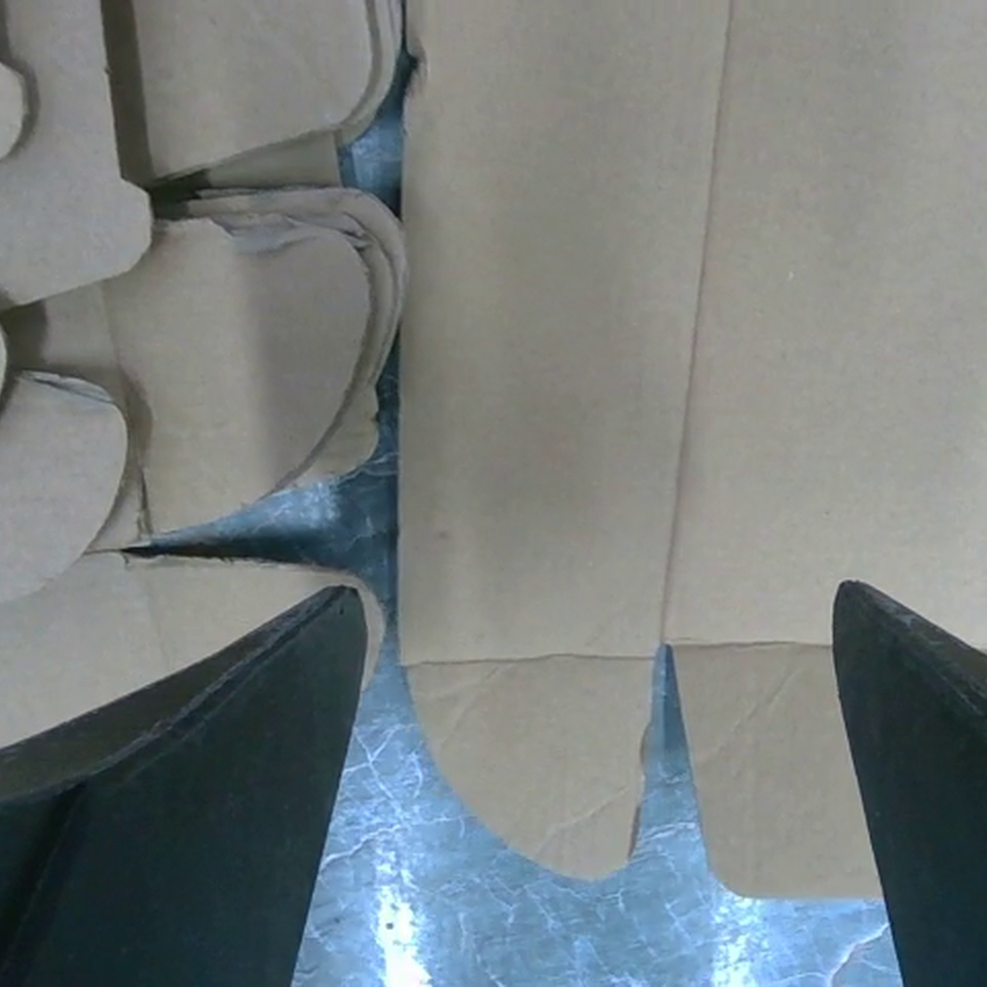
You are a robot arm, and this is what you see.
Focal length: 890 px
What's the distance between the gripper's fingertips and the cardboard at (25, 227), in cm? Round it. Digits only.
11
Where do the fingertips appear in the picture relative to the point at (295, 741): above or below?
above
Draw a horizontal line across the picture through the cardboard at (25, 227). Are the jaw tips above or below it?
below
